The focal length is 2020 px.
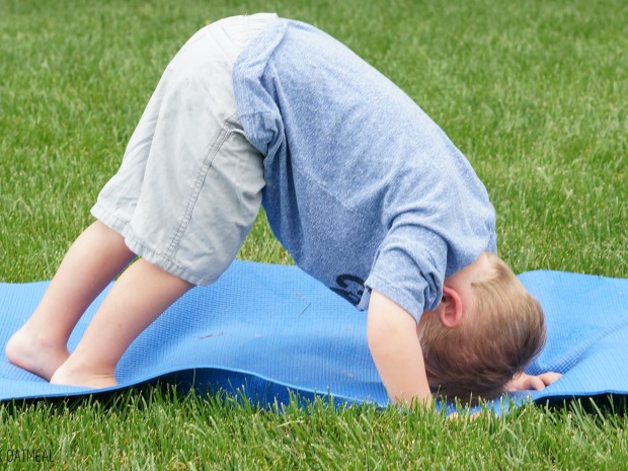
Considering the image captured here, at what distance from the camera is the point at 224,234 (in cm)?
454

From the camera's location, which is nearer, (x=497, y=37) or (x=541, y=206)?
(x=541, y=206)

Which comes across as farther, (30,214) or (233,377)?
(30,214)

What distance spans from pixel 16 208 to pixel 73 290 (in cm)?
199

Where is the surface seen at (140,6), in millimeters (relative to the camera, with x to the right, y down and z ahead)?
(-1276, -1681, 14857)

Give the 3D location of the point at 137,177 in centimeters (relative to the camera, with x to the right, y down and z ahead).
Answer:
(-43, -14, 491)

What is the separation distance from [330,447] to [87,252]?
118 centimetres

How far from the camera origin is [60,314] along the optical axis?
4878 millimetres

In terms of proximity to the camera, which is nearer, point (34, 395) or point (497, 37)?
point (34, 395)

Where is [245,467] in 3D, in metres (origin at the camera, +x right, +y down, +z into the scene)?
(-0.13, 0.43, 3.73)

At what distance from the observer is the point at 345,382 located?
4.81 m

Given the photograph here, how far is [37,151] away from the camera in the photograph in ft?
26.1

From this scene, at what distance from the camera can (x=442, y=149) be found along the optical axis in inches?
177

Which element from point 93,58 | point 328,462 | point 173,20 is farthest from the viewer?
point 173,20

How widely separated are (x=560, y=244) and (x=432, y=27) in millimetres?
6986

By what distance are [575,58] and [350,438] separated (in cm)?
789

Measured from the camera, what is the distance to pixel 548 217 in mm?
6802

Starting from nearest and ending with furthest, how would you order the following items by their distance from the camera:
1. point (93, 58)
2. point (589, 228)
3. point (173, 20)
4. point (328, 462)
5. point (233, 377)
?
point (328, 462)
point (233, 377)
point (589, 228)
point (93, 58)
point (173, 20)

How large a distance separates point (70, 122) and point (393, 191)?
462 cm

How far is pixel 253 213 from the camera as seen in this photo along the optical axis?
4.57 metres

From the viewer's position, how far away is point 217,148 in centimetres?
443

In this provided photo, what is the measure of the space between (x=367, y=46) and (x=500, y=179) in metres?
4.77

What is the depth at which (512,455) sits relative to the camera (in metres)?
3.82
